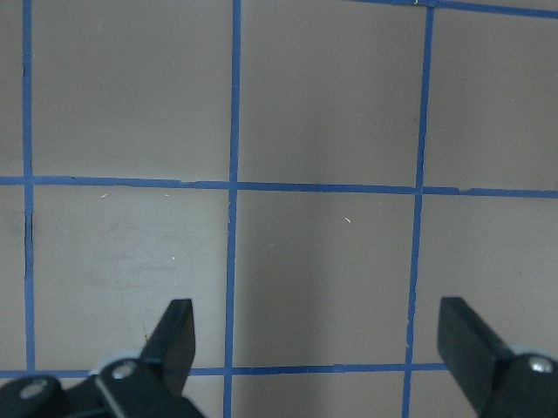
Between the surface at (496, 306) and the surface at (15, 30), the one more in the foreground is the surface at (15, 30).
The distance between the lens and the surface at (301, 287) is 52.6 cm.
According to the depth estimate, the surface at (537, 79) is 53.8 cm from the camera.
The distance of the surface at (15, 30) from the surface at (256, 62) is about 28.0 cm.
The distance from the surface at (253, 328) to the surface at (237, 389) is 8.3 cm.
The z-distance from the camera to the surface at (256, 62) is 49.9 cm.
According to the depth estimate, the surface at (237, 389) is 52.8 cm from the camera.
